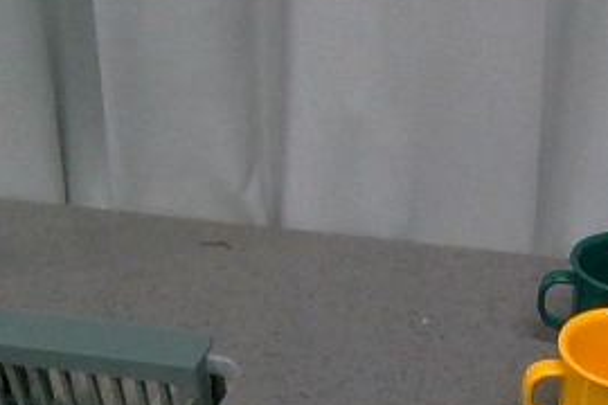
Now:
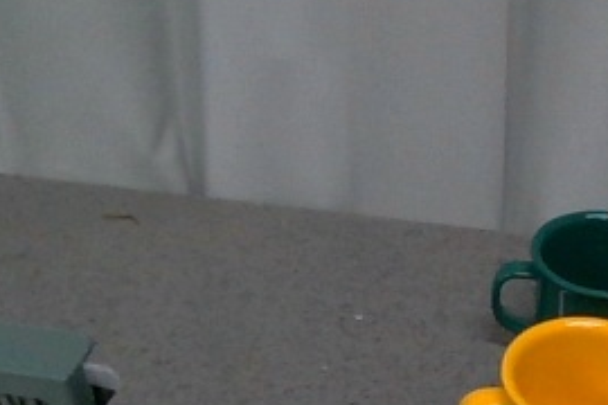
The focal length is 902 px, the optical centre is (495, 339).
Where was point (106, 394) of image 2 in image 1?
[222, 382]
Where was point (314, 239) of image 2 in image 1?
[379, 261]
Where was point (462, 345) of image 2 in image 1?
[512, 341]
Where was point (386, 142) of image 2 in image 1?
[440, 180]
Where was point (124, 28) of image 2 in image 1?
[226, 87]
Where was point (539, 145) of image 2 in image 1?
[566, 182]
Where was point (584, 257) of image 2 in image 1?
out of view
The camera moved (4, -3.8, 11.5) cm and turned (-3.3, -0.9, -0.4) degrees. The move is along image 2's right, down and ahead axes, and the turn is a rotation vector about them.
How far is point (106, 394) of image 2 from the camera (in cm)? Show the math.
Same point in image 1: (222, 382)
Lens distortion: small
With the camera's turn undone = (222, 382) rotated by (3.3, 0.9, 0.4) degrees = (238, 328)
Disparity in x = 238 - 106 = 132 px
Pixels from centre = 238 - 495 = -257 px
Depth = (focal length * move right - pixels from centre * move ahead) / disparity = (902 * 4 - (-257) * 11.5) / 132 = (3608 - (-2955.5)) / 132 = 6563.5 / 132 = 49.7 cm
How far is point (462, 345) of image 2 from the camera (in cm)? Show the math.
Same point in image 1: (512, 341)
Lens distortion: small
With the camera's turn undone = (512, 341) rotated by (3.3, 0.9, 0.4) degrees = (526, 289)
Disparity in x = 526 - 462 = 64 px
Pixels from centre = 526 - 495 = 31 px
Depth = (focal length * move right - pixels from centre * move ahead) / disparity = (902 * 4 - 31 * 11.5) / 64 = (3608 - 356.5) / 64 = 3251.5 / 64 = 50.8 cm
